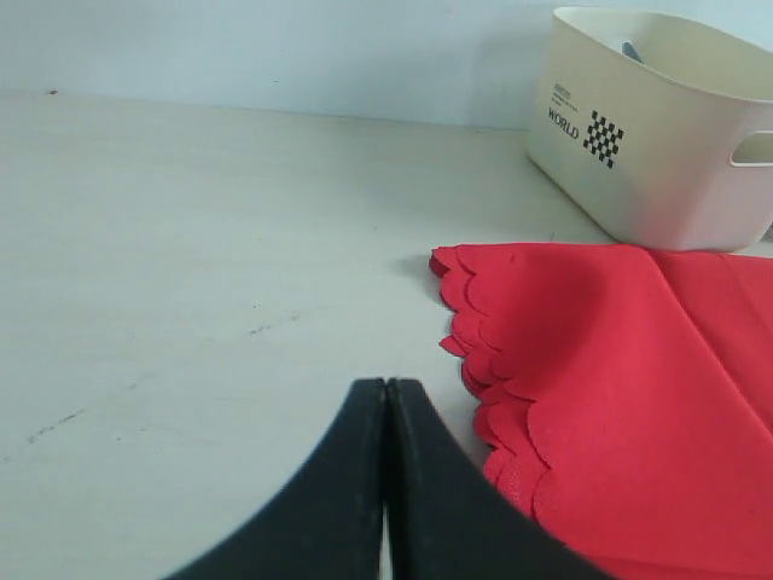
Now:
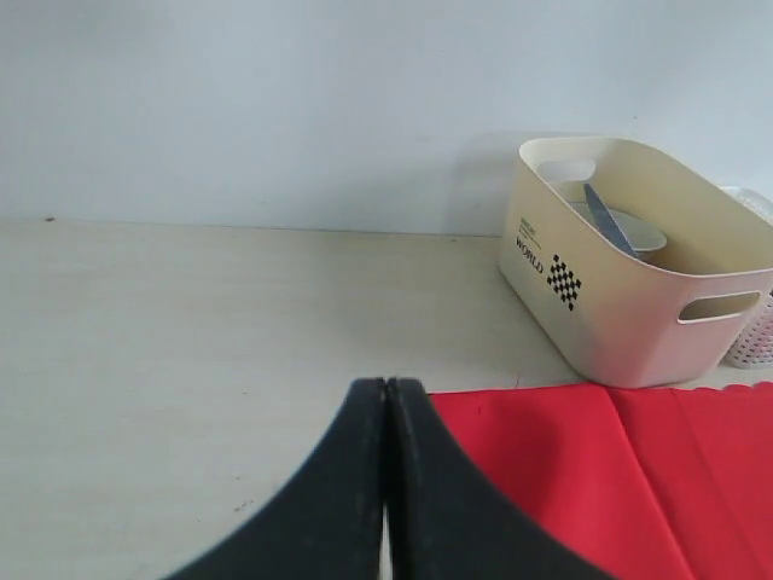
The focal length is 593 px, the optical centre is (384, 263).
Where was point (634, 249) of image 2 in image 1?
hidden
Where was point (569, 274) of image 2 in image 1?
[609, 128]
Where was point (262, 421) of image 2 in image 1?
[278, 265]
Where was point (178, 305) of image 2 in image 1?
[187, 168]
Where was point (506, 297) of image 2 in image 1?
[535, 178]
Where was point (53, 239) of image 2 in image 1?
[56, 110]
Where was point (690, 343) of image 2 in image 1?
[741, 195]
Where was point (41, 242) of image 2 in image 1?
[44, 112]
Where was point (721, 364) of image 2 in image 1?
[765, 238]
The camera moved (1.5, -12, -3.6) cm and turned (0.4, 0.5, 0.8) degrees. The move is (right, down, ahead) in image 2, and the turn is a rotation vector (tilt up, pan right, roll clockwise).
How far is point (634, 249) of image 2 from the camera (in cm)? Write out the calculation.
Match in image 1: hidden, so can't triangulate
Estimated depth ≈ 59.0 cm
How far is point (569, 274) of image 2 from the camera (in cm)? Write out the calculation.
Match in image 1: (609, 128)
Lens distortion: small
Without the rotation = (609, 128) rotated by (-0.4, -0.5, -0.8) degrees = (601, 130)
Disparity in y = 130 − 274 = -144 px
Pixels from centre = 130 − 263 = -133 px
Depth = (focal length × move down − pixels from centre × move ahead) ÷ disparity = (593 × (-12) − (-133) × (-3.6)) ÷ (-144) = (-7116 − 478.8) ÷ (-144) = -7594.8 ÷ (-144) = 52.7 cm
